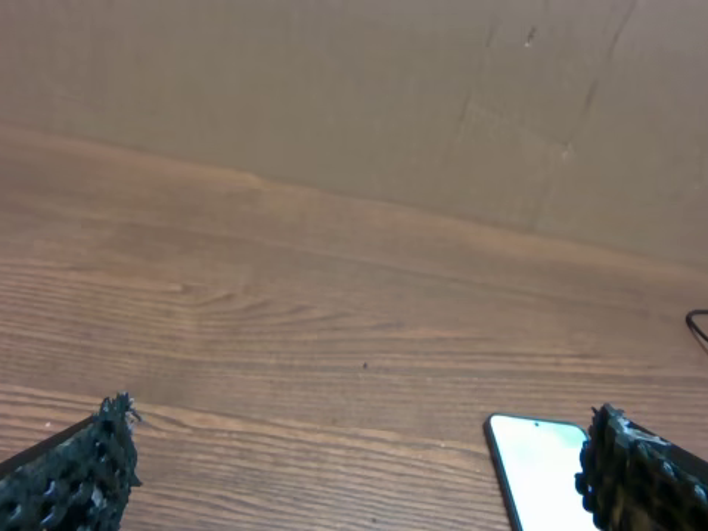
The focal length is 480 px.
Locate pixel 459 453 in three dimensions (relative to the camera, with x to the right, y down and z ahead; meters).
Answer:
(0.069, 0.122, 0.308)

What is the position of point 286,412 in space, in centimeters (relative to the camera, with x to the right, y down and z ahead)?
(-4.3, 9.3, 30.6)

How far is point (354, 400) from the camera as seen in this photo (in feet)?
1.073

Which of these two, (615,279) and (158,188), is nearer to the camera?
(158,188)

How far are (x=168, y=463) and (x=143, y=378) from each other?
0.066 m

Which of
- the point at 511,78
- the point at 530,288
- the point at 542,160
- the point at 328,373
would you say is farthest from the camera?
the point at 542,160

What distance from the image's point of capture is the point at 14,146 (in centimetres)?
52.1

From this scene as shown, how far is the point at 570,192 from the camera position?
0.628 meters

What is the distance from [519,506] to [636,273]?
453 mm

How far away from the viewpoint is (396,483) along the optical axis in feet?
0.920

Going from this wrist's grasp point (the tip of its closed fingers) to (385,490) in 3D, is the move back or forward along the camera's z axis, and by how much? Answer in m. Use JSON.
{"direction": "forward", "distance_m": 0.179}

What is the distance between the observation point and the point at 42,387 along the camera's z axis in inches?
11.10

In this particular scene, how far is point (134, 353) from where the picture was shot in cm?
32.0

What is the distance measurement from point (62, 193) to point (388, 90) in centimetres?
36.1

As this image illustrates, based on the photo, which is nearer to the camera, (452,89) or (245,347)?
(245,347)

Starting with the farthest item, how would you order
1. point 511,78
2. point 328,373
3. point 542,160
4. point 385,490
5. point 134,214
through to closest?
point 542,160
point 511,78
point 134,214
point 328,373
point 385,490

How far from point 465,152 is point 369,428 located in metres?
0.402

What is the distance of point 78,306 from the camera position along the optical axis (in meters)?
0.344

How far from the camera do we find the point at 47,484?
0.073 meters

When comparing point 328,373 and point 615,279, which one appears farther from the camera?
point 615,279

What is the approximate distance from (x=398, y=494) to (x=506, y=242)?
1.332 ft

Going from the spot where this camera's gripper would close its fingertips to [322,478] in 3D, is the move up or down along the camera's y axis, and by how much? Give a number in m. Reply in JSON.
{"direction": "down", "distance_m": 0.087}

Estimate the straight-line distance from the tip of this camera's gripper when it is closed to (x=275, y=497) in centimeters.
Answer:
19.0

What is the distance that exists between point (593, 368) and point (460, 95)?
33.8cm

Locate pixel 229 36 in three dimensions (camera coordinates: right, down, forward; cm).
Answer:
(-13.6, -25.2, 52.7)

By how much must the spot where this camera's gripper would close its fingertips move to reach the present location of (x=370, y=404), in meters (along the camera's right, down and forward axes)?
(0.010, 0.061, 0.233)

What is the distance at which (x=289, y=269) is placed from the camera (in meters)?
0.444
